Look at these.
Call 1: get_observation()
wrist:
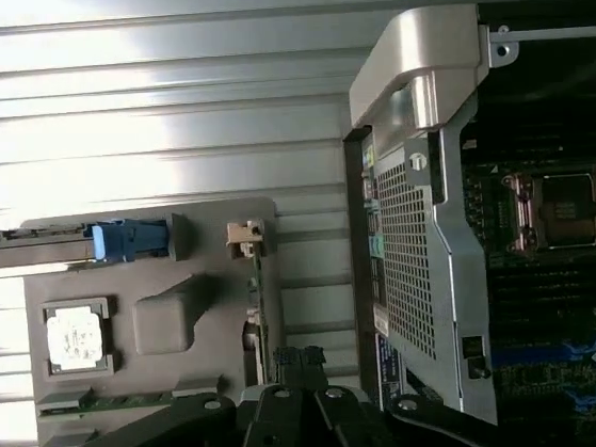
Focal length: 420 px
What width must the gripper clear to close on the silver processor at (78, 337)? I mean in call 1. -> 4.4 centimeters
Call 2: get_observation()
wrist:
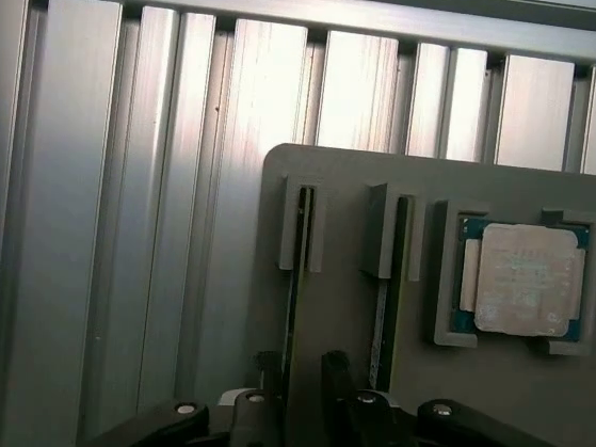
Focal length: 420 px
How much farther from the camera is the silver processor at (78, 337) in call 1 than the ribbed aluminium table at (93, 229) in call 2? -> 15.7 centimeters
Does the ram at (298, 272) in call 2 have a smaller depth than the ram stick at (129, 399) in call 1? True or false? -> true
